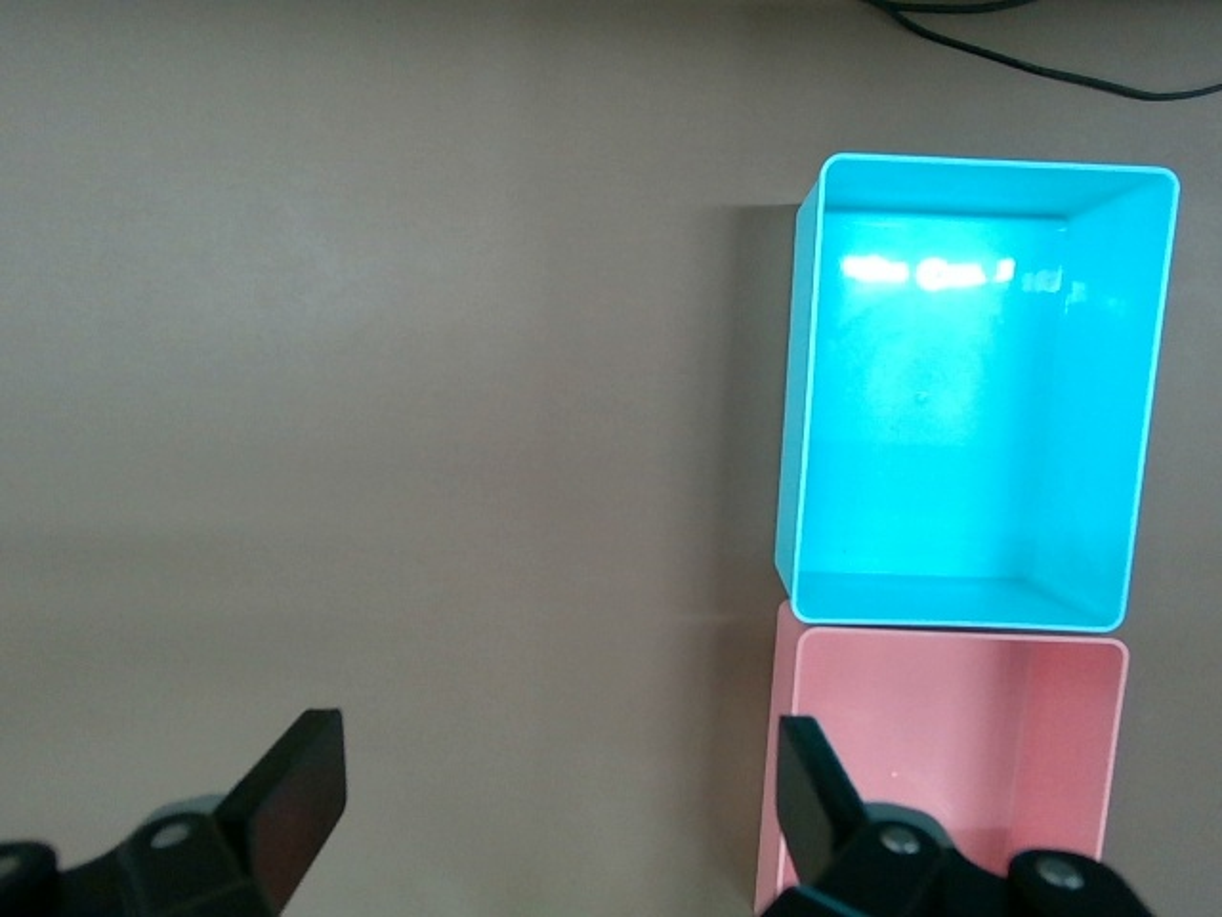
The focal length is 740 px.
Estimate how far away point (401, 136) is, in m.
0.577
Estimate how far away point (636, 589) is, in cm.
62.2
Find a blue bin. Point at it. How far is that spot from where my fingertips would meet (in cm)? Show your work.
Where the fingertips would meet: at (567, 730), depth ≈ 16.4 cm
Blue bin: at (978, 319), depth ≈ 59.7 cm
Forward = object depth - fingertip depth = 59.7 - 16.4 = 43.3 cm
Right of the fingertips ≈ 30.5 cm
Down from the fingertips ≈ -17.5 cm
Total distance = √(forward² + right² + down²) = √(43.3² + 30.5² + (-17.5)²) = 55.8 cm
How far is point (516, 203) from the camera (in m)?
0.584
